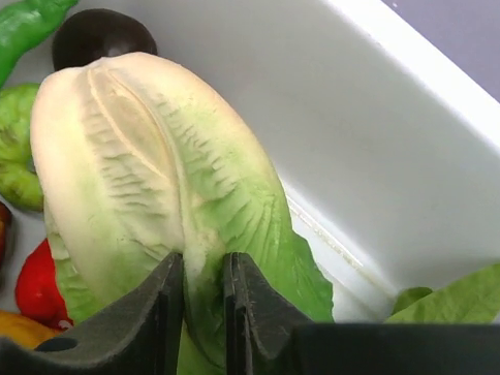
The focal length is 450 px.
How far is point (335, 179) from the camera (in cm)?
28.5
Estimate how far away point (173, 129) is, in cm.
15.5
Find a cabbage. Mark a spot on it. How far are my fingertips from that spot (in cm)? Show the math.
Where the fingertips would meet: pixel (203, 260), depth ≈ 14.9 cm
Cabbage: pixel (159, 181), depth ≈ 15.0 cm
Forward = object depth - fingertip depth = 15.0 - 14.9 = 0.1 cm
Right of the fingertips ≈ -1.5 cm
Down from the fingertips ≈ -2.6 cm
Total distance = √(forward² + right² + down²) = √(0.1² + (-1.5)² + (-2.6)²) = 3.0 cm
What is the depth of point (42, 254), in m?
0.233
